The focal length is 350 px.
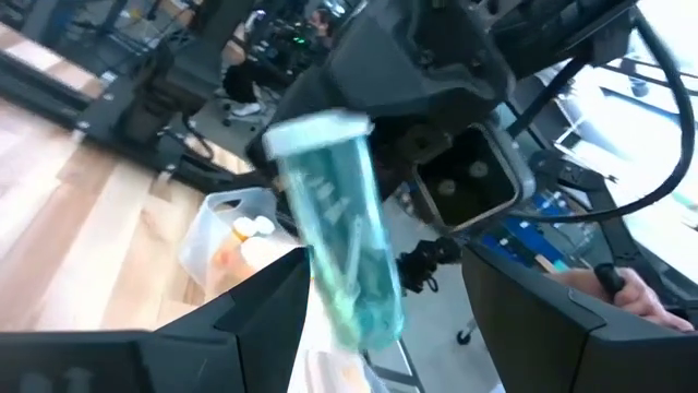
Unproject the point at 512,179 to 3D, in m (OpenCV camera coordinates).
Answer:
(0.073, -0.009, 0.162)

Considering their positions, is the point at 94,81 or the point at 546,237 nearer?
the point at 94,81

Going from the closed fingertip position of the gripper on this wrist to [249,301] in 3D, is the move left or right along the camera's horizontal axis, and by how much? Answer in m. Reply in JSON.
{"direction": "left", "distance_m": 0.030}

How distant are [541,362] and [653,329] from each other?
0.065 ft

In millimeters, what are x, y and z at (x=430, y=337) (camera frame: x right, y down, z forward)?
(585, 1036, 2653)

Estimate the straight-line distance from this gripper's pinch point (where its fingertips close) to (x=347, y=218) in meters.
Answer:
0.027

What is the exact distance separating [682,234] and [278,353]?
15.393 ft

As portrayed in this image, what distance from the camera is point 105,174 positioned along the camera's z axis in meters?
0.413

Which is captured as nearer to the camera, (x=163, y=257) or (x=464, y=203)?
(x=464, y=203)

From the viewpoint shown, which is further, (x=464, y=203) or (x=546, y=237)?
(x=546, y=237)

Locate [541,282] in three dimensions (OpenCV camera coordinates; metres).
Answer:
(0.041, 0.018, 0.076)

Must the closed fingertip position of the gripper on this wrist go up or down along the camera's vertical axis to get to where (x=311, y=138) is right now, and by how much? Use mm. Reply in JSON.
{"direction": "up", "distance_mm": 34}

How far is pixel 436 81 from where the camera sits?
116 millimetres

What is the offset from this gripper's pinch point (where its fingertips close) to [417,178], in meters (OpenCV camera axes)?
(0.022, -0.030, 0.068)

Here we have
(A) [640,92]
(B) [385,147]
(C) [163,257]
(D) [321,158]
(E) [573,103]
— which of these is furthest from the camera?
(E) [573,103]

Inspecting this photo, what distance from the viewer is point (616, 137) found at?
4007 millimetres

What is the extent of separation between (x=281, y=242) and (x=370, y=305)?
37.0 cm

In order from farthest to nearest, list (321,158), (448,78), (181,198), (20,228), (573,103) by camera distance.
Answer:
(573,103)
(181,198)
(20,228)
(448,78)
(321,158)

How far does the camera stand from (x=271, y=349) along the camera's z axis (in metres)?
0.073

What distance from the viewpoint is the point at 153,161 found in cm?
45.9

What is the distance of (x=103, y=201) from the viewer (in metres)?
0.379

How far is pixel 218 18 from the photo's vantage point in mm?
411

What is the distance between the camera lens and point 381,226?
0.091 meters

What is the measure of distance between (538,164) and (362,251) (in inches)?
26.73

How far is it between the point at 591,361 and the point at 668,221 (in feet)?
15.408

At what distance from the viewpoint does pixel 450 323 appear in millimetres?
3118

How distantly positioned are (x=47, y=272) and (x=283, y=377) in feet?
1.017
